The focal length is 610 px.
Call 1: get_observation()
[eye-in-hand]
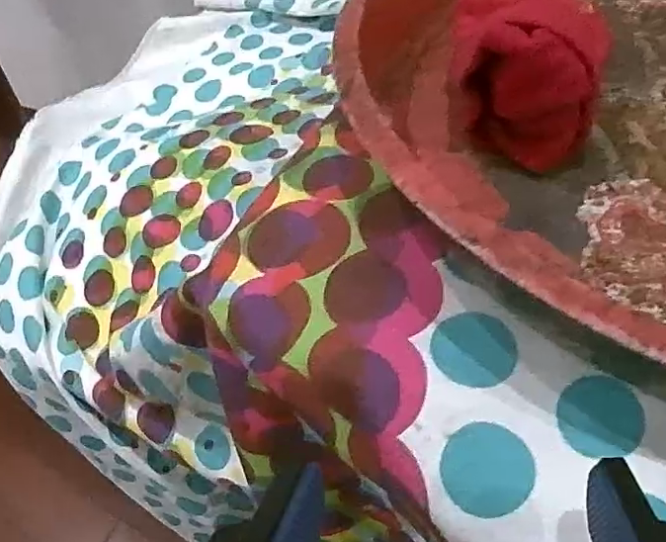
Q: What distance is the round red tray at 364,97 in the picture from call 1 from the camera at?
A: 17.6 cm.
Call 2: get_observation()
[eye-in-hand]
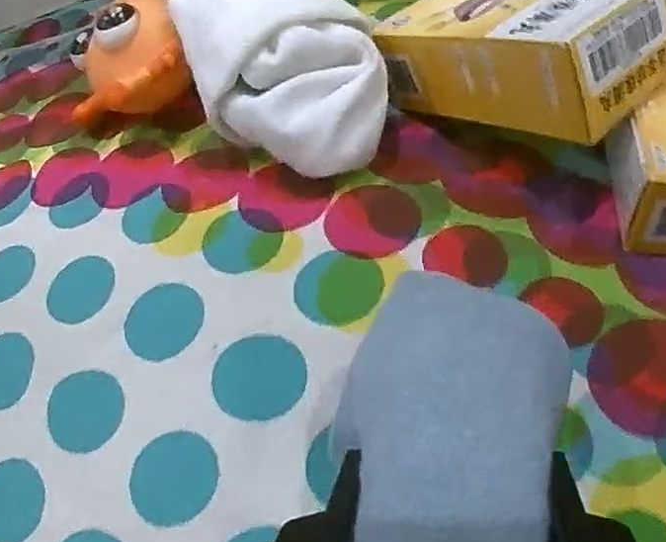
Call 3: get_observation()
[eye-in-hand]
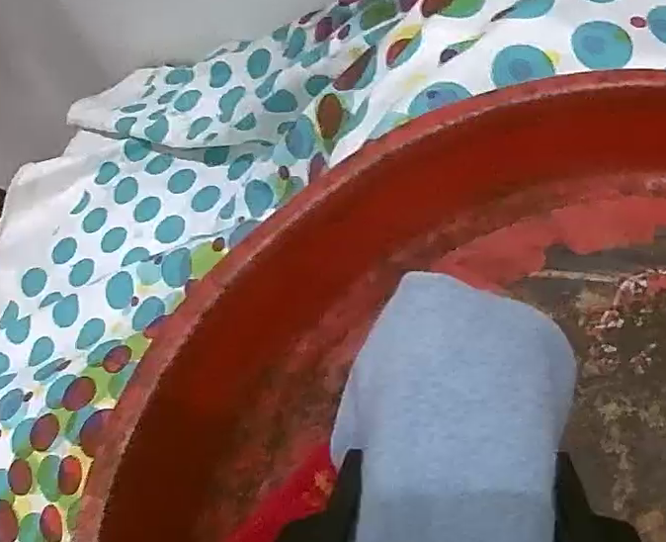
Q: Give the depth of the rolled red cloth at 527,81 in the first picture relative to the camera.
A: 17.7 cm.
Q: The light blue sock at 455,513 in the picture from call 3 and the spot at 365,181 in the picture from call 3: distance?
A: 10.7 cm.
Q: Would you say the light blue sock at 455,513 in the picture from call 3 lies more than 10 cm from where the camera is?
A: No.
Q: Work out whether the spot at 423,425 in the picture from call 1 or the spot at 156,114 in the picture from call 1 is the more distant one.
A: The spot at 156,114 in the picture from call 1.
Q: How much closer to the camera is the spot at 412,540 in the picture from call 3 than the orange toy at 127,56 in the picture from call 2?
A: 10.6 cm.
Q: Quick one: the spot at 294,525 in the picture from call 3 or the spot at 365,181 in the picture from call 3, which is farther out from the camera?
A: The spot at 365,181 in the picture from call 3.
